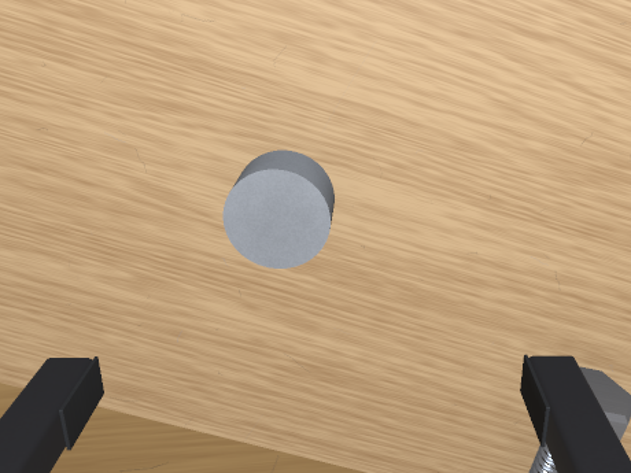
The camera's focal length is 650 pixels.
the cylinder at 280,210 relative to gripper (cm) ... left 2, up 1 and forward 8
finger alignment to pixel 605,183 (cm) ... right 10 and up 1
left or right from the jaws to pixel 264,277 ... left
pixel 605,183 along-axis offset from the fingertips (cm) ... 10
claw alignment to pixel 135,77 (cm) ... left 6 and up 5
